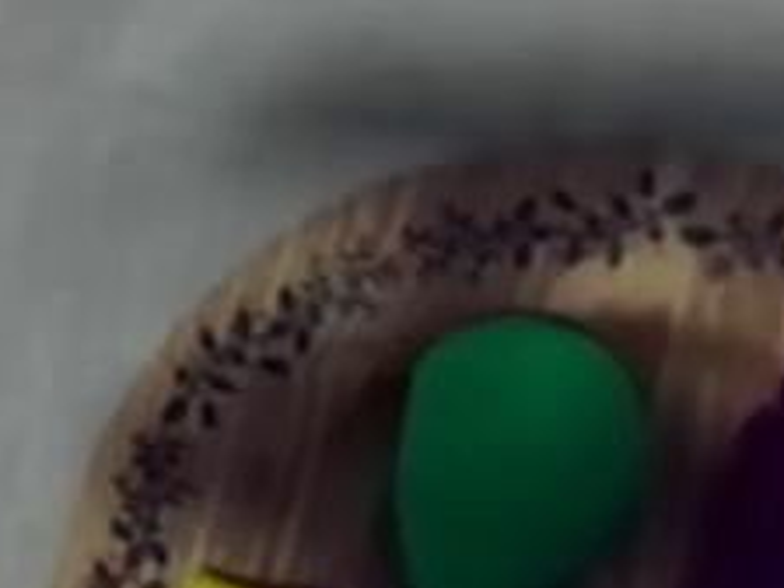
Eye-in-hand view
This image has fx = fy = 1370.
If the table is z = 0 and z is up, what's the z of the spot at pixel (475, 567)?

about 4.0 centimetres

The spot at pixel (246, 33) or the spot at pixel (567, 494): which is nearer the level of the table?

the spot at pixel (246, 33)

